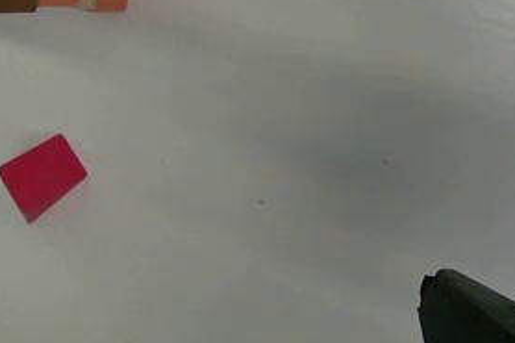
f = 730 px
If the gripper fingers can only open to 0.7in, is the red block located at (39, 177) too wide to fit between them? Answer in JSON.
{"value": true}

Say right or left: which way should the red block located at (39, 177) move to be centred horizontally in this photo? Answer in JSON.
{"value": "right"}

